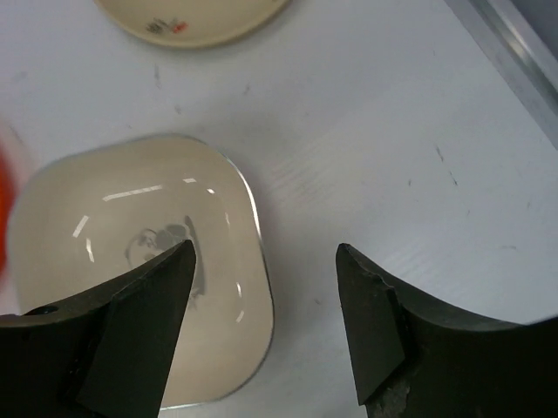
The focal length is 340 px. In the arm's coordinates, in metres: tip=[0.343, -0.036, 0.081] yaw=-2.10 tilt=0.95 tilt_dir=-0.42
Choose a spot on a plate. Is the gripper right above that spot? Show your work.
Plate: pixel (105, 209)
Where the gripper would land: (284, 246)
Gap right in the picture ≈ -0.118 m
Gap up in the picture ≈ 0.022 m
Picture right, in the arm's axes = (cos(yaw), sin(yaw)) = (cos(-2.10), sin(-2.10)) = (-0.505, -0.863)
Picture up, in the arm's axes = (-sin(yaw), cos(yaw)) = (0.863, -0.505)
Move = gap right × picture right + gap up × picture up = -0.118 × (-0.505, -0.863) + 0.022 × (0.863, -0.505) = (0.079, 0.091) m
Target = tip + move = (0.343, -0.036) + (0.079, 0.091) = (0.422, 0.055) m
Distance to move = √(0.079² + 0.091²) = 0.121 m
Lined up (within 0.02 m)? 0.121 ≥ 0.02, so no
